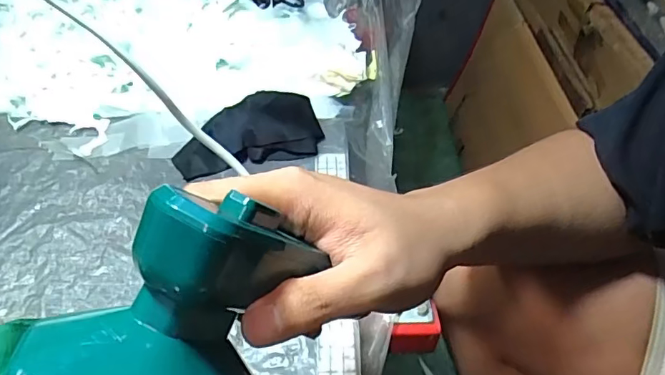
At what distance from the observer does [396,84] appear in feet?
2.26

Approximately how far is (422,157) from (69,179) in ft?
4.59

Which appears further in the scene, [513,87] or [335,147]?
[513,87]

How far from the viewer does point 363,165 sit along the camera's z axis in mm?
557

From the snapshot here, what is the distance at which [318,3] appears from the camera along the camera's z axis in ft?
2.34

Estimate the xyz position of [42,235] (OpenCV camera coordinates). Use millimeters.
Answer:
(-266, 44, 462)

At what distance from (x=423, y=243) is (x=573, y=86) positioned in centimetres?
119.0

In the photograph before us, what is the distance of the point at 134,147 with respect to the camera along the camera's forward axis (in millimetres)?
537

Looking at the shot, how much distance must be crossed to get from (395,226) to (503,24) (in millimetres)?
1656

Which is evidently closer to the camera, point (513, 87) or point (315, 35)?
point (315, 35)

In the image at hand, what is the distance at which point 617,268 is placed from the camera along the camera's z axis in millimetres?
386

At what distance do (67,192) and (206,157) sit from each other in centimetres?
13.9

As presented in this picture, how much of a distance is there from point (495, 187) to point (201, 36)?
494mm

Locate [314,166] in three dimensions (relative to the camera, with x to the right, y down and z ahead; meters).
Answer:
(-0.019, -0.022, 0.535)

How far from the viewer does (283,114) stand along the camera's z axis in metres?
0.54

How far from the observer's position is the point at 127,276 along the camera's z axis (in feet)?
1.42

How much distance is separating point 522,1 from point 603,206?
1.35 metres

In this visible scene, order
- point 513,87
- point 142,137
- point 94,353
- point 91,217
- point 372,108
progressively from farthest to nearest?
1. point 513,87
2. point 372,108
3. point 142,137
4. point 91,217
5. point 94,353

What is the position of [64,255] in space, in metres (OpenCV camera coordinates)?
(-0.237, 0.060, 0.446)

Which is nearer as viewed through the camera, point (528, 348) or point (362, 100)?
point (528, 348)

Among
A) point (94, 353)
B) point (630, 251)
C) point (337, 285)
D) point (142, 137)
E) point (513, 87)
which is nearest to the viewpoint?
point (94, 353)

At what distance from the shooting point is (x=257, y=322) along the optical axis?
18.5cm

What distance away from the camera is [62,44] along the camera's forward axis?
0.63 m
